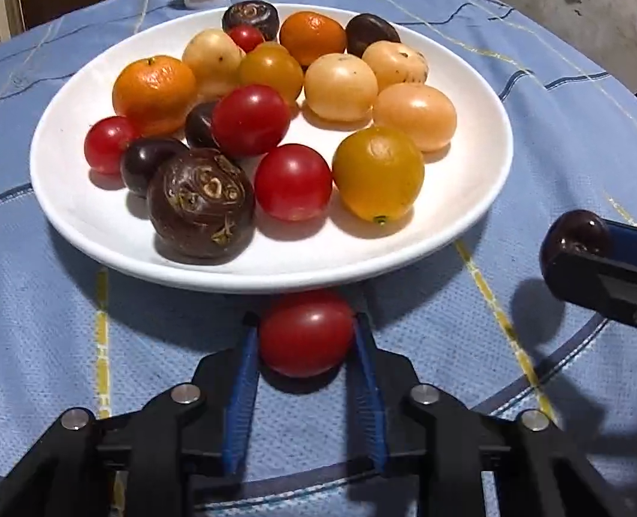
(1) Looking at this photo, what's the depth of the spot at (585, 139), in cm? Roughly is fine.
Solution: ~22 cm
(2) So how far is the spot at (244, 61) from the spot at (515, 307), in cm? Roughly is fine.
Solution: ~18 cm
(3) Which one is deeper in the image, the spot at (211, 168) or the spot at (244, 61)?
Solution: The spot at (244, 61)
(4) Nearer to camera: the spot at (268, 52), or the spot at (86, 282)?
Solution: The spot at (86, 282)
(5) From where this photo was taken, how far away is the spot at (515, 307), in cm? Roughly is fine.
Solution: ~14 cm
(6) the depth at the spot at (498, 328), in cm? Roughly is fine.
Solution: ~14 cm
